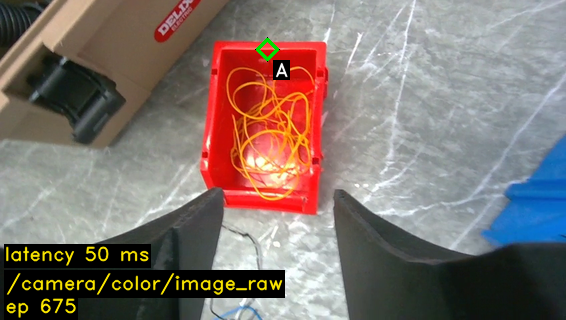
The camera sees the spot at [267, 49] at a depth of 29.9 centimetres.
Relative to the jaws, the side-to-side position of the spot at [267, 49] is 1.7 centimetres to the left.
